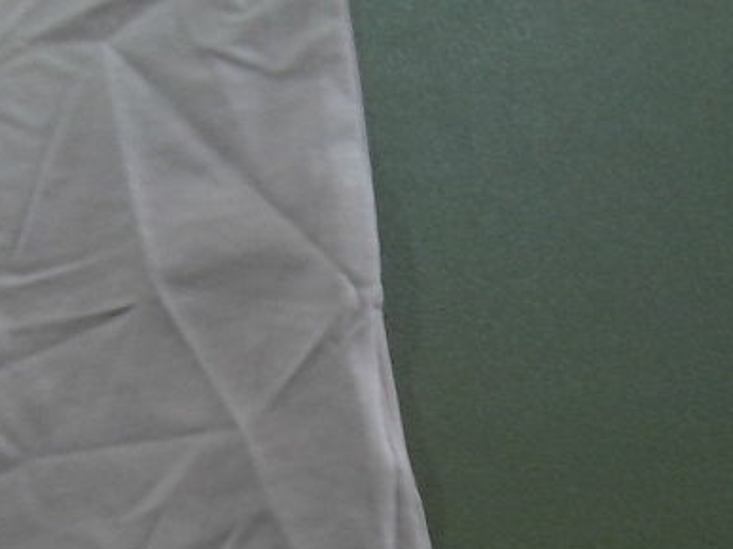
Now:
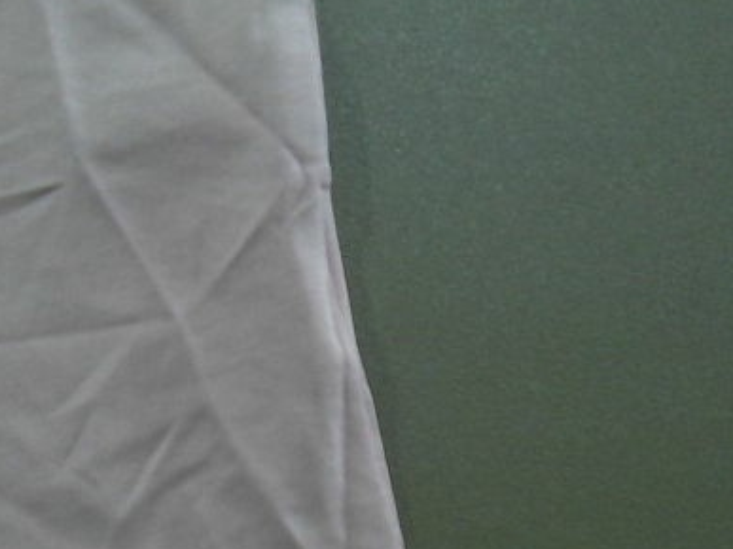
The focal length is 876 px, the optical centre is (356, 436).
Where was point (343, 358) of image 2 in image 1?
[395, 465]
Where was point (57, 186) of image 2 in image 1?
[131, 307]
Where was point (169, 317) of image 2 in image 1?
[233, 427]
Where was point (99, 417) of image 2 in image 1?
[167, 519]
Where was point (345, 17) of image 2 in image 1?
[393, 151]
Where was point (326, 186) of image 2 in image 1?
[379, 306]
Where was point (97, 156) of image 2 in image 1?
[168, 279]
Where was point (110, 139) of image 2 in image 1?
[179, 263]
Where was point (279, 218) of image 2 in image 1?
[333, 334]
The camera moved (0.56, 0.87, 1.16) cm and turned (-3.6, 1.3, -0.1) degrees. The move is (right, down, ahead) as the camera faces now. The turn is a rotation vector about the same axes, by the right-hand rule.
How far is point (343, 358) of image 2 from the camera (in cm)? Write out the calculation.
In image 1: (395, 465)
Lens distortion: small
Without the rotation = (395, 465) rotated by (3.6, -1.3, 0.1) degrees = (375, 410)
Disparity in y = 410 − 358 = 52 px
Pixels from centre = 410 − 436 = -26 px
Depth = (focal length × move down − pixels from centre × move ahead) ÷ disparity = (876 × 0.87 − (-26) × 1.16) ÷ 52 = (762.12 − (-30.16)) ÷ 52 = 792.28 ÷ 52 = 15.2 cm
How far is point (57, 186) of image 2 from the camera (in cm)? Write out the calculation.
In image 1: (131, 307)
Lens distortion: small
Without the rotation = (131, 307) rotated by (3.6, -1.3, 0.1) degrees = (107, 249)
Disparity in y = 249 − 186 = 63 px
Pixels from centre = 249 − 436 = -187 px
Depth = (focal length × move down − pixels from centre × move ahead) ÷ disparity = (876 × 0.87 − (-187) × 1.16) ÷ 63 = (762.12 − (-216.92)) ÷ 63 = 979.04 ÷ 63 = 15.5 cm
